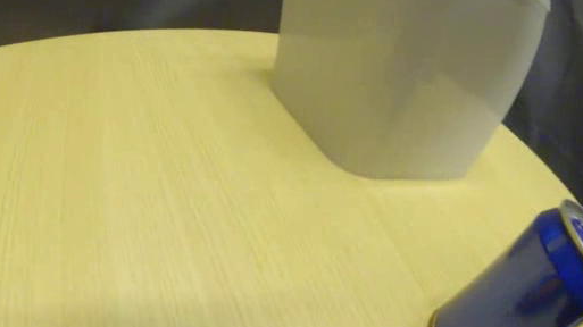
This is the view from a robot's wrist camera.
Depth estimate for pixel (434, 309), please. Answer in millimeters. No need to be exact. 198 mm
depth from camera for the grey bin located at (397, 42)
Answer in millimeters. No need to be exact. 227 mm
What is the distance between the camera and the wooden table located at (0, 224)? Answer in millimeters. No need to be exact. 158 mm
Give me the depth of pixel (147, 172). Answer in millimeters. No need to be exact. 228 mm
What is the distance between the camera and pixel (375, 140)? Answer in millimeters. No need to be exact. 277 mm
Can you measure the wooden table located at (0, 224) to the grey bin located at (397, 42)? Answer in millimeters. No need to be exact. 282 mm
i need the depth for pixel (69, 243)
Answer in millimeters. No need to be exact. 163 mm
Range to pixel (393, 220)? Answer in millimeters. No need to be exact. 255 mm
